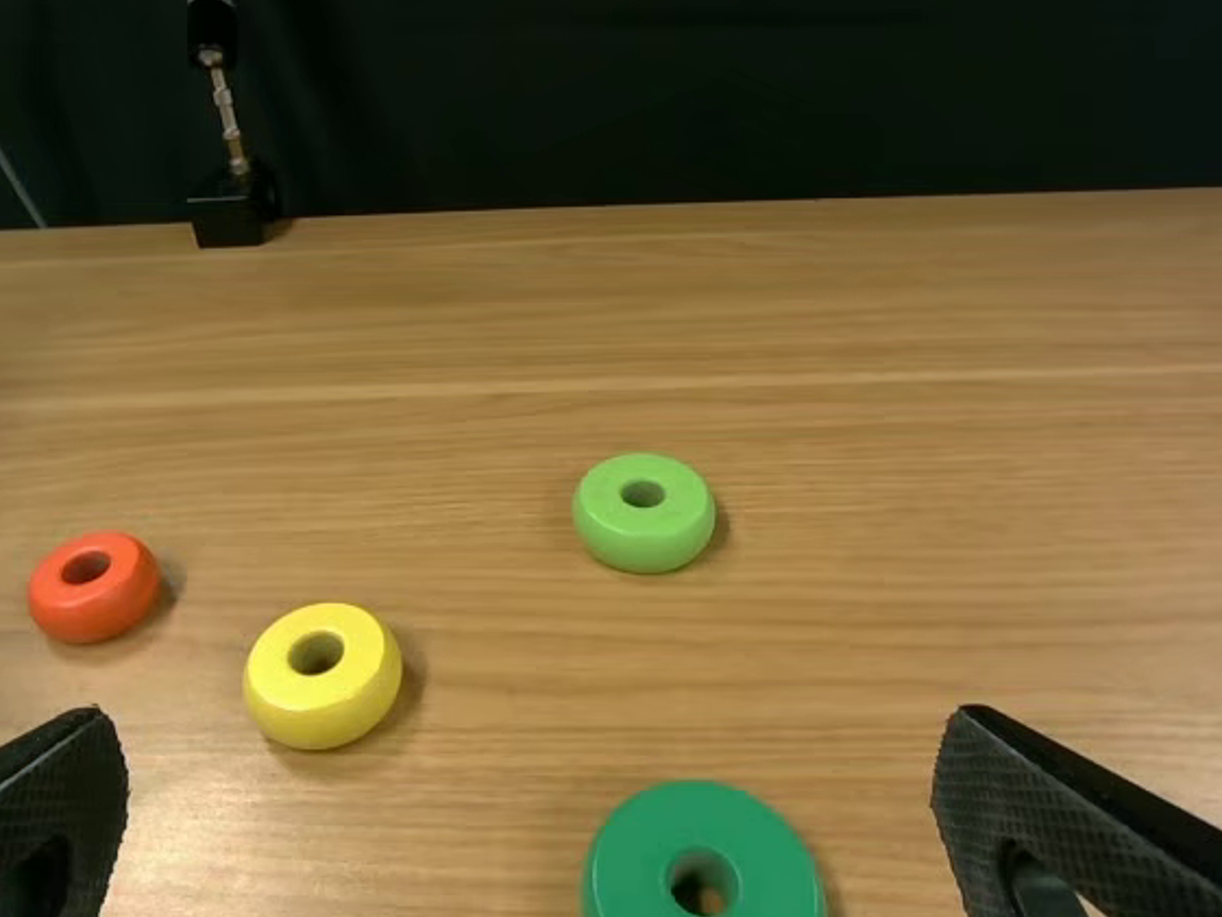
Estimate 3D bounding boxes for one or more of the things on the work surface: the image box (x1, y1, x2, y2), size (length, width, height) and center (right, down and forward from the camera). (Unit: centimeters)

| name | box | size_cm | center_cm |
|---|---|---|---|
| yellow ring | [244, 603, 403, 749] | [4.5, 4.2, 2.1] | [-8.8, 7.1, 25.9] |
| light green ring | [573, 453, 717, 573] | [4.8, 4.7, 2.1] | [1.1, 2.4, 32.1] |

